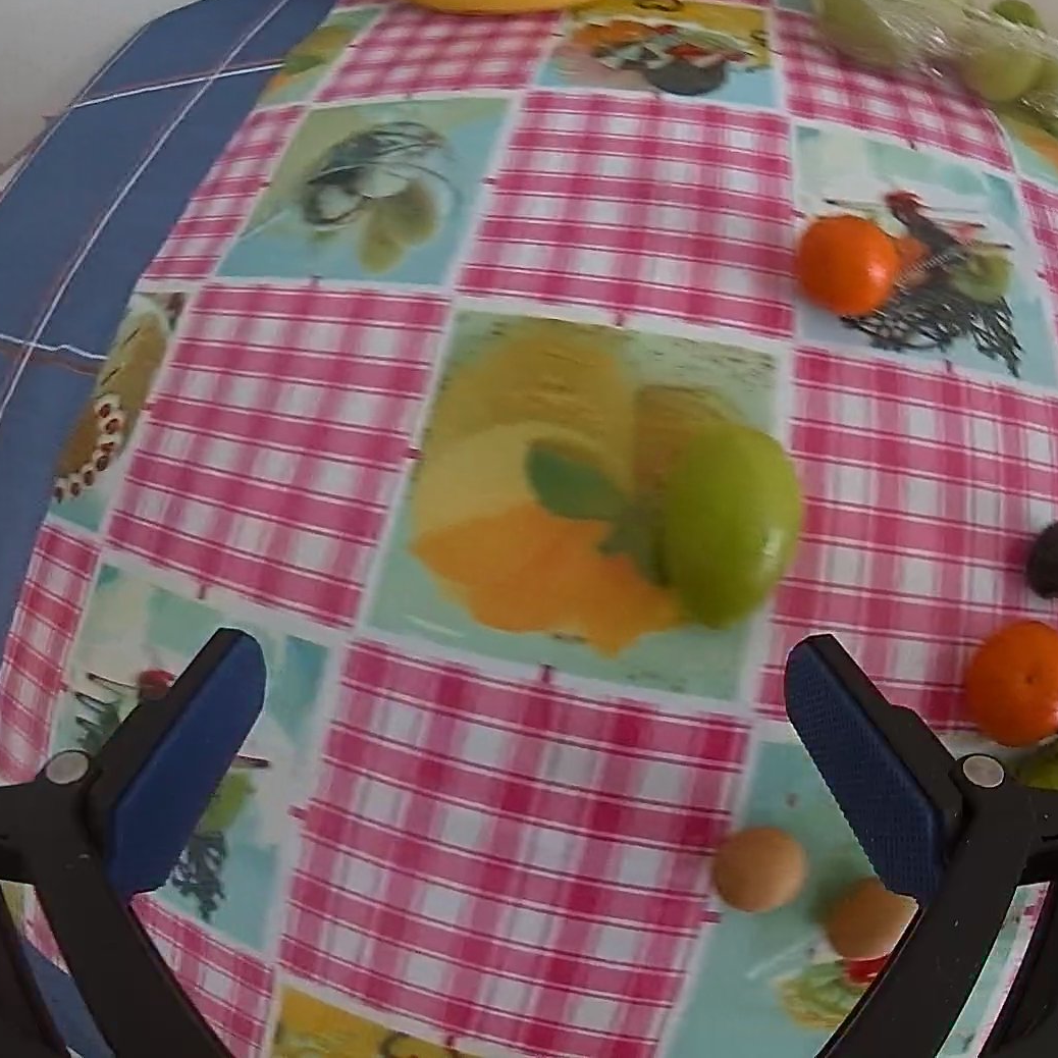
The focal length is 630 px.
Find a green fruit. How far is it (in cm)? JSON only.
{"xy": [732, 504], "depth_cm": 15.1}
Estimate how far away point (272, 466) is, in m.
0.211
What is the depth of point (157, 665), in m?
0.189
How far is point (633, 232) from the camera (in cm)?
22.5
